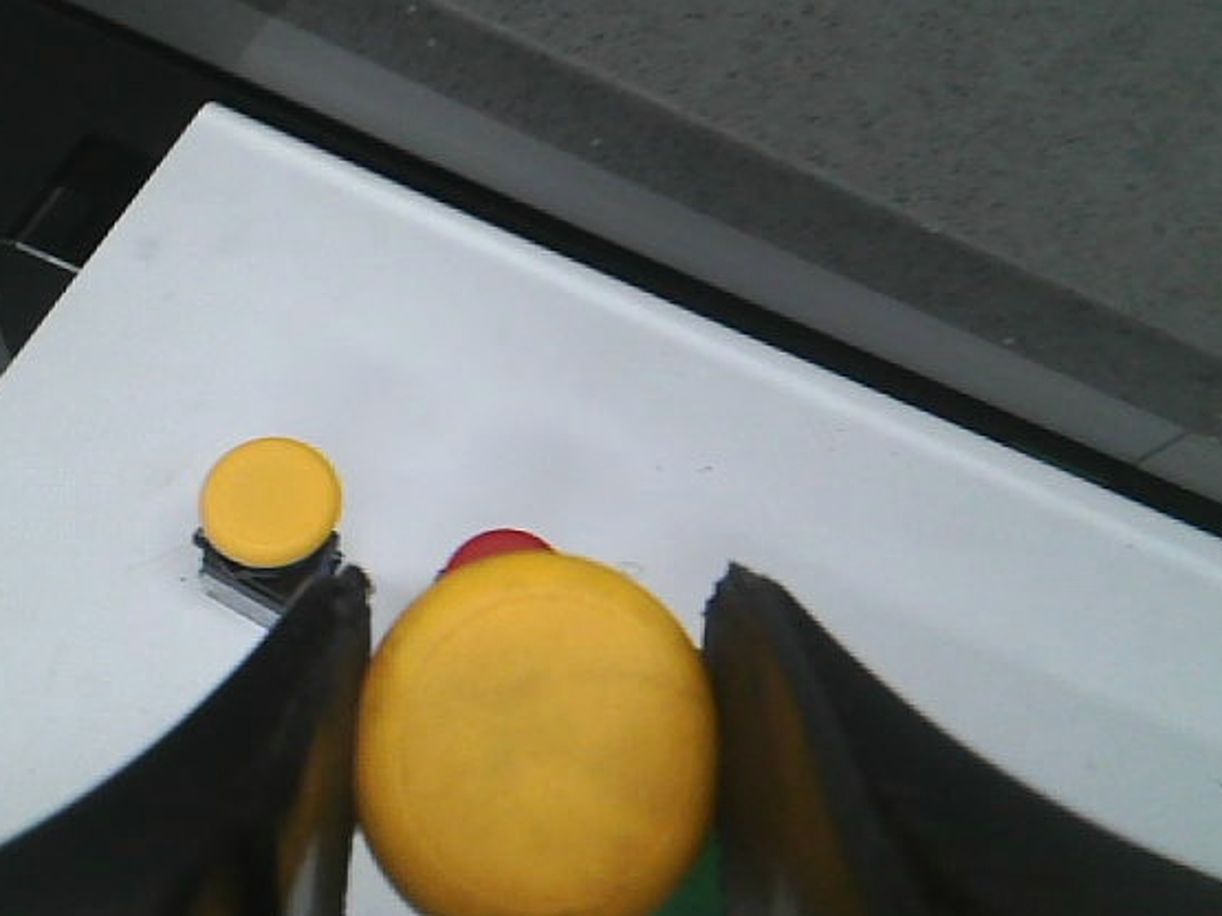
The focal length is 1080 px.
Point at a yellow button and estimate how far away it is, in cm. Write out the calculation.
Pixel: (271, 496)
Endpoints: (201, 503), (340, 503)
Span in the image = 340 - 201 = 139 px
Real span ~ 3.7 cm
Distance from the camera = focal length * real span / span in the image = 1080 * 3.7 / 139 = 28.7 cm
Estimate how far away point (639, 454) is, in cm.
41.5
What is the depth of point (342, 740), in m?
0.11
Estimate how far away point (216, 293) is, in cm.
41.0
